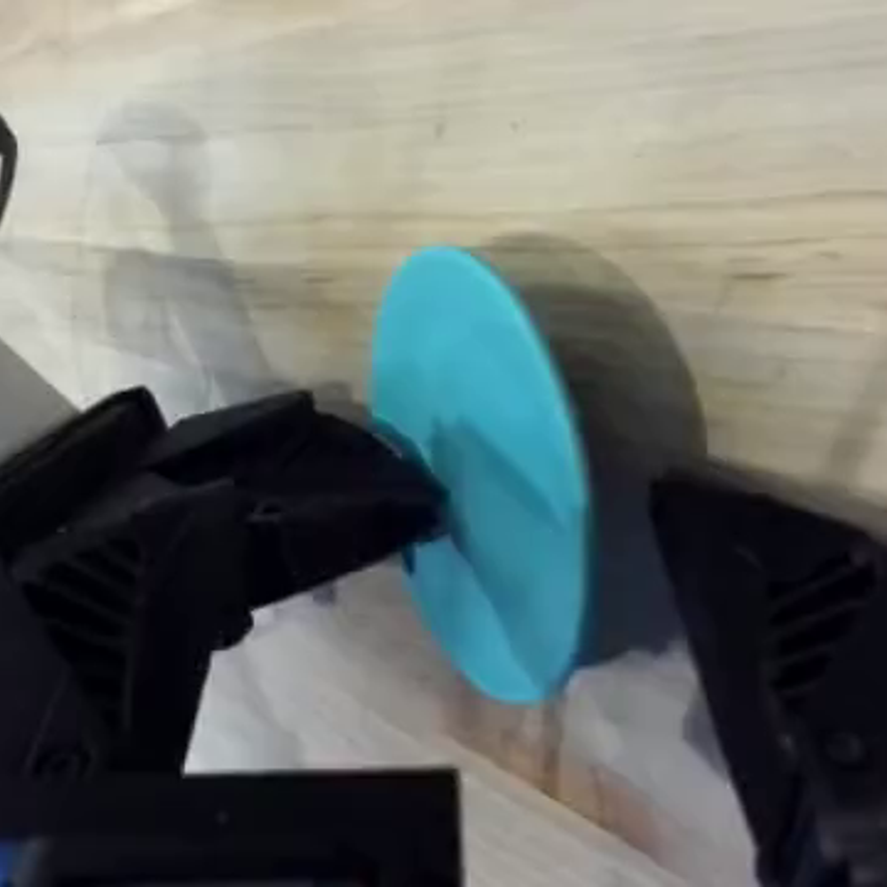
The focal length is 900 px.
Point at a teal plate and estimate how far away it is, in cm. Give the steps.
Location: (471, 407)
Endpoints: (436, 247), (538, 699)
Apparent size = sqrt((538 - 436)**2 + (699 - 247)**2) = 463 px
Real size ~ 10.8 cm
Depth = focal length * real size / apparent size = 900 * 10.8 / 463 = 21.0 cm
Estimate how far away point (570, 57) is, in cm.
21.3
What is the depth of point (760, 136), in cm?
18.2
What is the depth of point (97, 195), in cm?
40.9
